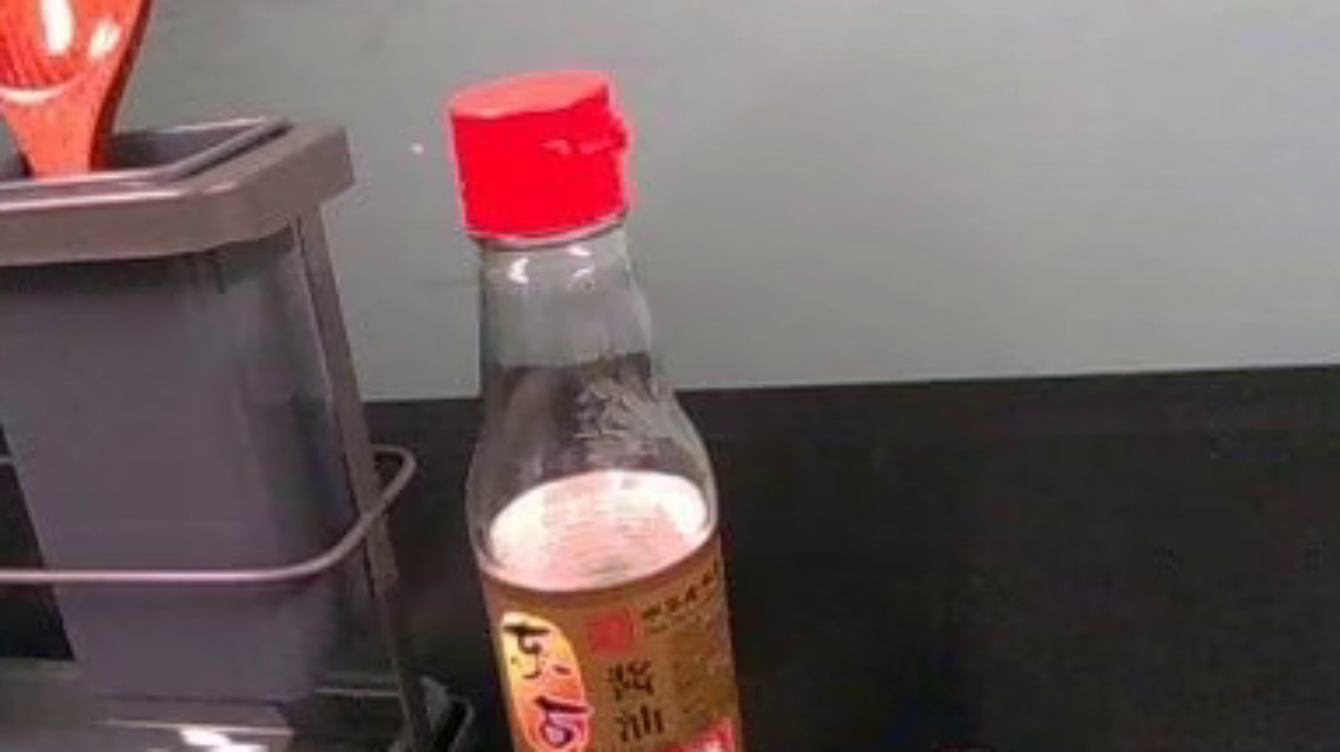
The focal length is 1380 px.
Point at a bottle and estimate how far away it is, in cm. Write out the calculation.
Position in the image: (593, 477)
Endpoints: (469, 529), (715, 494)
Apparent span = √((715 - 469)² + (529 - 494)²) = 248 px
Actual span ≈ 4.7 cm
Distance = focal length × actual span / apparent span = 1380 × 4.7 / 248 = 26.2 cm
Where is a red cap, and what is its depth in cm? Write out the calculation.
Position in the image: (540, 138)
Endpoints: (460, 167), (629, 141)
Apparent span = √((629 - 460)² + (167 - 141)²) = 171 px
Actual span ≈ 3.0 cm
Distance = focal length × actual span / apparent span = 1380 × 3.0 / 171 = 24.2 cm
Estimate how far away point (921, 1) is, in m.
0.784
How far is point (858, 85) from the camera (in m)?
0.809
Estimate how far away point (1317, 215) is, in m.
0.785
